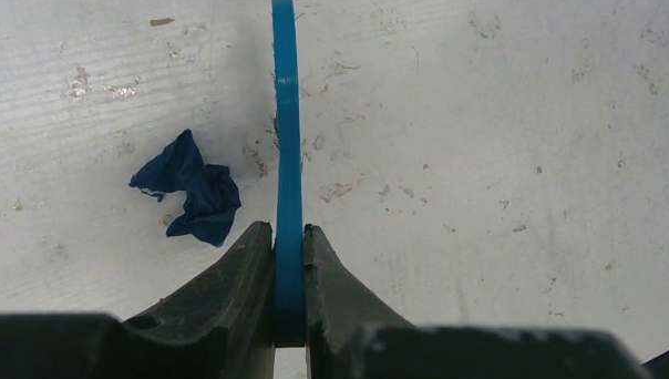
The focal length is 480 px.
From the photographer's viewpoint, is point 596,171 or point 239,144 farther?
point 596,171

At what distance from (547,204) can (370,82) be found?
168 mm

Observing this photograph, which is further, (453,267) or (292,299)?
(453,267)

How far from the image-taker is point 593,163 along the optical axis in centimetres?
37.4

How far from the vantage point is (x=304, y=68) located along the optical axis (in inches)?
11.23

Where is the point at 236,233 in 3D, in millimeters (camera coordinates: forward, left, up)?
(284, 59, -26)

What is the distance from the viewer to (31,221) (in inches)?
9.60

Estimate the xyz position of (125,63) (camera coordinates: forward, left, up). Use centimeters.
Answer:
(25.0, 11.3, 6.8)

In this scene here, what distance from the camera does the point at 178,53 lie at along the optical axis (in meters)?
0.259

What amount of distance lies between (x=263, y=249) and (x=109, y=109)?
0.581 ft

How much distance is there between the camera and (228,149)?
27.6 centimetres

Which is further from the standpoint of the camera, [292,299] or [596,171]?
[596,171]

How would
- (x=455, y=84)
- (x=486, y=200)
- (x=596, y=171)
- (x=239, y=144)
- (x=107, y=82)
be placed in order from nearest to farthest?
1. (x=107, y=82)
2. (x=239, y=144)
3. (x=455, y=84)
4. (x=486, y=200)
5. (x=596, y=171)

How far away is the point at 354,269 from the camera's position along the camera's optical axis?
0.315 m

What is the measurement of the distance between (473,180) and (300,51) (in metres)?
0.149

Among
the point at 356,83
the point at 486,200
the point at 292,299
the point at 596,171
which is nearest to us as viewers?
the point at 292,299

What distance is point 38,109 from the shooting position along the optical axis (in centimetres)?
23.8

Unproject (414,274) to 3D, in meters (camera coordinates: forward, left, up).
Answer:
(0.331, -0.054, -0.057)

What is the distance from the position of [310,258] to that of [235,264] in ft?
0.057

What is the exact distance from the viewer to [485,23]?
325mm

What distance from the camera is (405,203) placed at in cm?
32.1

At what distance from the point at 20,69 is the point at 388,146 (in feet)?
0.699

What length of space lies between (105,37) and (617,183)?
0.377 meters
